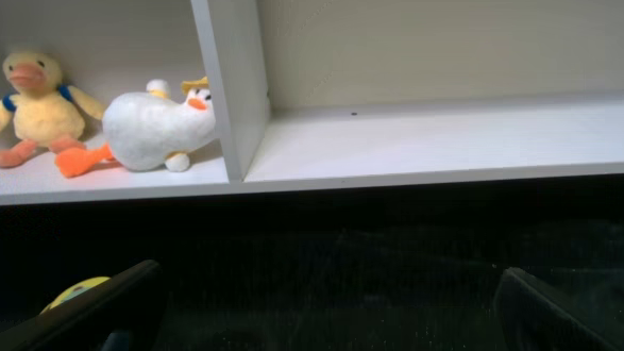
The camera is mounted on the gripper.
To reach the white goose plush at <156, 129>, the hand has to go left.
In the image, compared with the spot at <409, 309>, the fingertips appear higher.
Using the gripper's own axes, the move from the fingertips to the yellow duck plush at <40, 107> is 33.4 centimeters left, 5.7 centimeters down and 29.4 centimeters forward.
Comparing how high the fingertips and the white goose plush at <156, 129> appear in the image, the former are lower.
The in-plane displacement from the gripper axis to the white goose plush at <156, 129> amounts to 16.4 centimeters left and 4.9 centimeters down.
